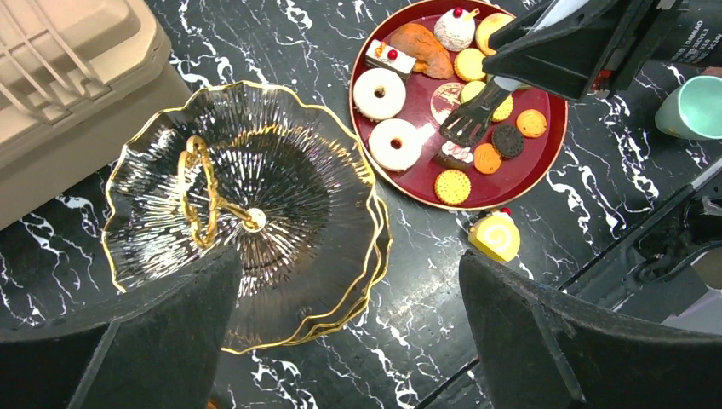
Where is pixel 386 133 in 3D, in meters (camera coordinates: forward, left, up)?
(0.478, -0.042, 0.097)

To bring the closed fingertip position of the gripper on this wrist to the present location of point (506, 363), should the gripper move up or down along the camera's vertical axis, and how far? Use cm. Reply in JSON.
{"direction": "down", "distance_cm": 2.6}

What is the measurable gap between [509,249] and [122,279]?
1.373 feet

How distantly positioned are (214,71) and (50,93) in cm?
24.0

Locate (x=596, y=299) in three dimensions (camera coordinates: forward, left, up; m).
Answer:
(0.506, -0.336, -0.127)

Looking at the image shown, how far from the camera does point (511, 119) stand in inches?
20.59

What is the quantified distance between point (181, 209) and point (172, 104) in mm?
260

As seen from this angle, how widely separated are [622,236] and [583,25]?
1.331 ft

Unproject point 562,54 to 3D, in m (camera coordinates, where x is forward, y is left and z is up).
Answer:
(0.262, -0.149, 0.110)

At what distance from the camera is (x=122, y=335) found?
0.07 m

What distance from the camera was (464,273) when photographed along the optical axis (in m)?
0.14

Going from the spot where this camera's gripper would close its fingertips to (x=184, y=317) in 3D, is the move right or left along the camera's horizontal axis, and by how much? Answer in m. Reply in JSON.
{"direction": "left", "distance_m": 0.044}

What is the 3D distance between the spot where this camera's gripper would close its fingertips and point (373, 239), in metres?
0.08

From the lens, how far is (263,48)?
0.51m

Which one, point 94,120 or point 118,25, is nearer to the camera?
point 118,25

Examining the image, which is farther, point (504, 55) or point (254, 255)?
point (504, 55)

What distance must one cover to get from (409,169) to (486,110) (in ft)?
0.52

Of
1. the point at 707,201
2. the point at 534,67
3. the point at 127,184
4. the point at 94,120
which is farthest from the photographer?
the point at 707,201

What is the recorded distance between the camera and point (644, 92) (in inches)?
21.51

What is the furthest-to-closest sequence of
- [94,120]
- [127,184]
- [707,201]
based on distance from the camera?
[707,201]
[94,120]
[127,184]

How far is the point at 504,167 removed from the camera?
51.4 centimetres

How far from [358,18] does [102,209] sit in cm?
43.5

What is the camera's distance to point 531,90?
1.738 feet

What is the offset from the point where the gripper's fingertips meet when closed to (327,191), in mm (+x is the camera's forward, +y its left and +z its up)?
(95, 15, 29)

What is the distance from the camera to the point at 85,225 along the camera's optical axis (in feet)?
1.54

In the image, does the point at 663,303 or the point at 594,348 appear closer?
the point at 594,348

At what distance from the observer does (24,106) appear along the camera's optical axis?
28.3 cm
